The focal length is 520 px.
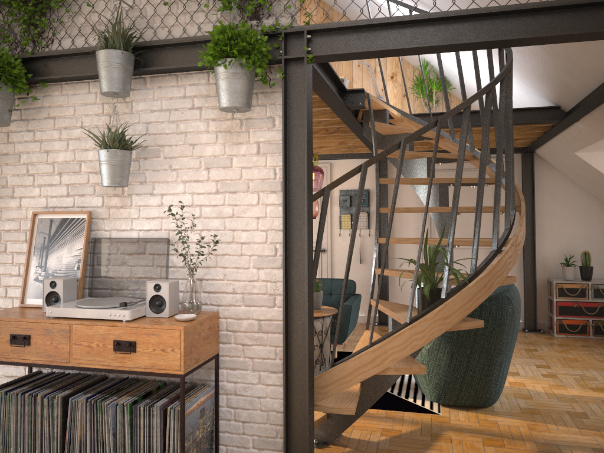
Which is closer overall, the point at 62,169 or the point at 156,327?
the point at 156,327

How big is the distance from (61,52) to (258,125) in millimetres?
1326

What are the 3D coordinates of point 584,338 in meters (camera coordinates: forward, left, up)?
(6.43, -3.47, -1.65)

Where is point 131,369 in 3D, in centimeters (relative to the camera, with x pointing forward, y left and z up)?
(260, 85, -82)

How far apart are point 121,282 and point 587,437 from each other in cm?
321

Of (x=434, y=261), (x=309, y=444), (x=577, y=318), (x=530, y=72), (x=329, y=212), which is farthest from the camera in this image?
(x=329, y=212)

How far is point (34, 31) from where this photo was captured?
3264mm

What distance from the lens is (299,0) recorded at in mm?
2864

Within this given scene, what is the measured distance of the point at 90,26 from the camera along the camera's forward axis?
3242 millimetres

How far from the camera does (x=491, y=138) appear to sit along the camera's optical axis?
232 inches

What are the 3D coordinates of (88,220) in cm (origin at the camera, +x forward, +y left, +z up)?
(314, 128, -10)

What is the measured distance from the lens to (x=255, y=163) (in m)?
2.95

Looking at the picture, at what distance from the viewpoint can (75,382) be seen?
298 cm

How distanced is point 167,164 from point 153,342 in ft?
3.45

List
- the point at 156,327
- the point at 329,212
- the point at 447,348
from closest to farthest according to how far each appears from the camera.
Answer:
the point at 156,327 < the point at 447,348 < the point at 329,212

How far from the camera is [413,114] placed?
199 inches

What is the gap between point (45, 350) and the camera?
107 inches

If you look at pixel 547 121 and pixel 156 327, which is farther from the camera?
pixel 547 121

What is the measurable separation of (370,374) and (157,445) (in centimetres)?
115

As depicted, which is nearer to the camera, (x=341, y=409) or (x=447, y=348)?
(x=341, y=409)

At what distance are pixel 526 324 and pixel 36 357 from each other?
600cm

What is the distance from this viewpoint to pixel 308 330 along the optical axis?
276 cm

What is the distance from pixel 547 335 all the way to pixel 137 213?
5.60m
